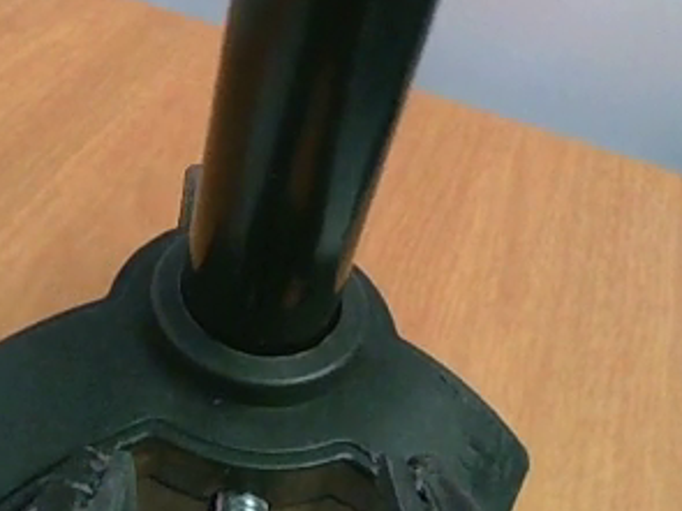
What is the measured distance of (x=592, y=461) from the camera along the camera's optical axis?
41.0 cm

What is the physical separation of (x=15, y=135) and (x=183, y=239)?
424 millimetres

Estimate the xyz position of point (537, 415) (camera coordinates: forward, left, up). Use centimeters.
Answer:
(42.3, -8.7, -7.1)

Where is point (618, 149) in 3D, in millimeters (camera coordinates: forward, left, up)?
(645, -191, 75)

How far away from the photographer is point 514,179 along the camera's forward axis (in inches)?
21.74

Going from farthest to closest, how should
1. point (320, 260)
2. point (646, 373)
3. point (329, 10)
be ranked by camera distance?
point (646, 373), point (320, 260), point (329, 10)

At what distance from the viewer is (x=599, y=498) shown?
0.397 meters

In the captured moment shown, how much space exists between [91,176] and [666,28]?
37.1cm

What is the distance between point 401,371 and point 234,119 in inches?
1.55

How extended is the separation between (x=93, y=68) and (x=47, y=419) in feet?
1.627

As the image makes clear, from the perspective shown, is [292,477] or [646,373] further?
[646,373]

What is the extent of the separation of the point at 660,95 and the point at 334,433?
569 millimetres

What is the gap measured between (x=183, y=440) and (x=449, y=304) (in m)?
0.373

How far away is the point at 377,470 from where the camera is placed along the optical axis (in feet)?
0.300

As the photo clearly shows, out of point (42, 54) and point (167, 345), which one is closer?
point (167, 345)

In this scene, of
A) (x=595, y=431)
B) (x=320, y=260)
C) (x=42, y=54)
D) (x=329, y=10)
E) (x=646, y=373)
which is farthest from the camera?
(x=42, y=54)

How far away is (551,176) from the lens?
1.842 ft

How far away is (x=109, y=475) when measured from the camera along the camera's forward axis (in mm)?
81

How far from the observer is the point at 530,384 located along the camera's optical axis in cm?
43.5

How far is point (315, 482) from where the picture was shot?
0.100 m

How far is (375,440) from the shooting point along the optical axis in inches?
4.05

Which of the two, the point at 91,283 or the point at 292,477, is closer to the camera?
the point at 292,477

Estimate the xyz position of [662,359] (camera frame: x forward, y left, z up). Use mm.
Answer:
(464, -156, -50)
